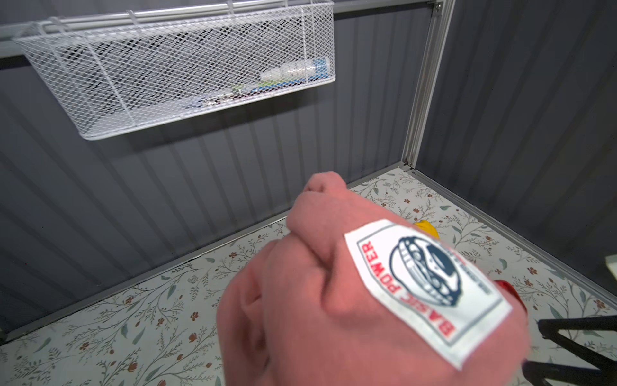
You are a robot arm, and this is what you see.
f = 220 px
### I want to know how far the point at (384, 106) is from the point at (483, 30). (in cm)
Roughly 26 cm in a straight line.

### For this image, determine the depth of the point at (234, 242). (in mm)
It's 586 mm away.

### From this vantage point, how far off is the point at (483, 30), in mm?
Maybe 499 mm.

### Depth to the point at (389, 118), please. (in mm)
About 687 mm from the camera.

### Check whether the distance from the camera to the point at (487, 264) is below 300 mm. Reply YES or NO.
NO

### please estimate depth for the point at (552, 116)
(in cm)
That's 44 cm.

